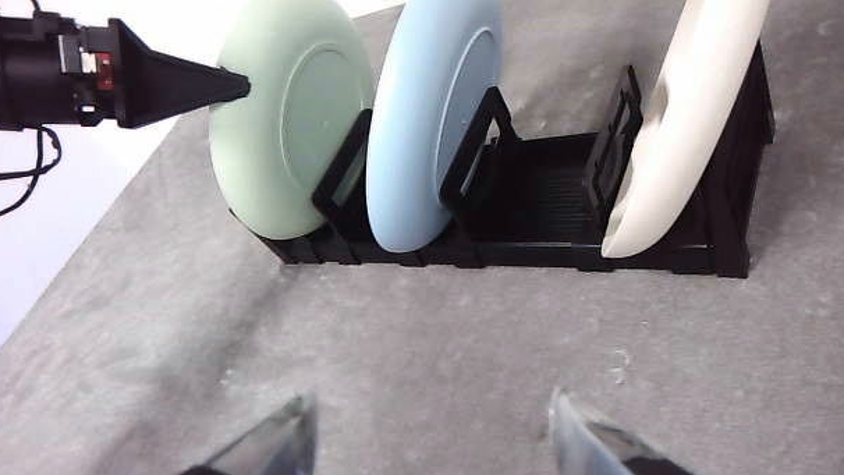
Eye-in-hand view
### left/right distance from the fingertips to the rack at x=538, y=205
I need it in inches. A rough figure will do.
3 inches to the right

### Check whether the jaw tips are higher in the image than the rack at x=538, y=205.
no

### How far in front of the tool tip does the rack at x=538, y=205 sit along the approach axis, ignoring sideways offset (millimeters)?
339 millimeters

